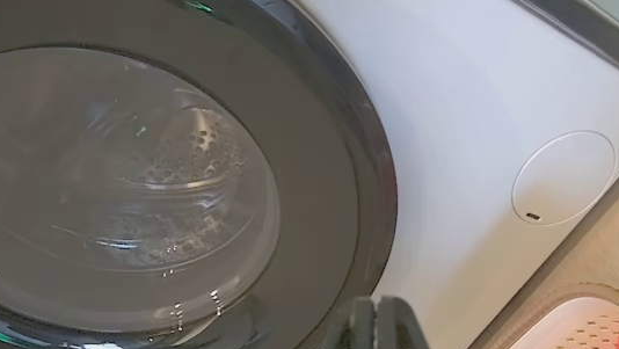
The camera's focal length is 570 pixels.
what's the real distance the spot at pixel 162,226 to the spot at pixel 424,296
around 286mm

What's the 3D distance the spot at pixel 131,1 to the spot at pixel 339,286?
around 302mm

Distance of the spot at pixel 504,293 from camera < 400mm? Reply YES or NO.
NO

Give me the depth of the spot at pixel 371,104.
around 442mm

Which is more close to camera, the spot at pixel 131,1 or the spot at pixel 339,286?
the spot at pixel 131,1

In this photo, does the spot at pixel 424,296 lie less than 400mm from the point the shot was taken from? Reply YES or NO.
NO

